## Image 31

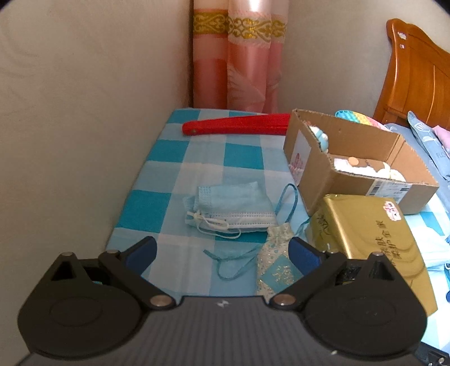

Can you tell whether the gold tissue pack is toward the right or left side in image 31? Right
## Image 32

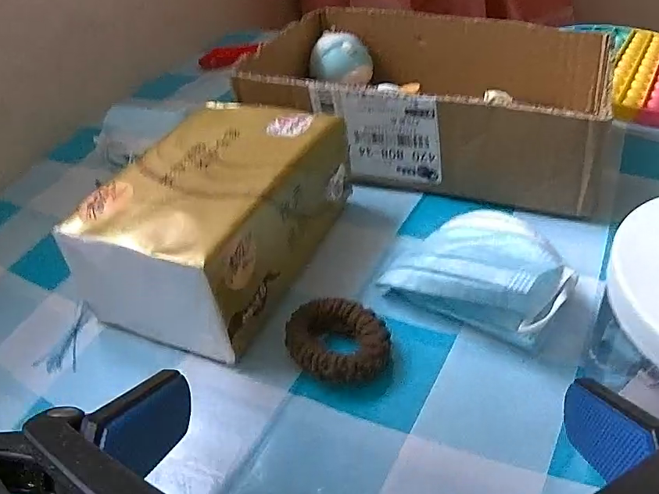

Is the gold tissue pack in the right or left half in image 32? Left
